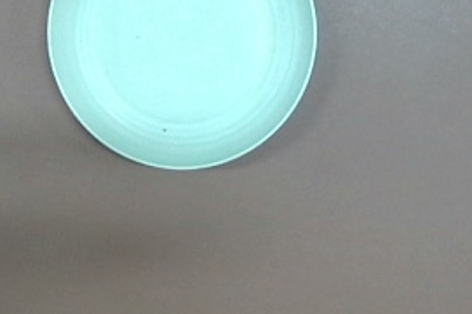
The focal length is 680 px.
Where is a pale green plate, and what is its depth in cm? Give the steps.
Position in the image: (183, 27)
Edge pixels: (49, 33), (316, 33)
Size in pixels = 316 − 49 = 267 px
Actual size ≈ 22.2 cm
Distance from the camera = focal length × actual size ÷ size in pixels = 680 × 22.2 ÷ 267 = 56.5 cm
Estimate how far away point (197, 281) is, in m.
0.616
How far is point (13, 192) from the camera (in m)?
0.608
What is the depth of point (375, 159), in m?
0.593
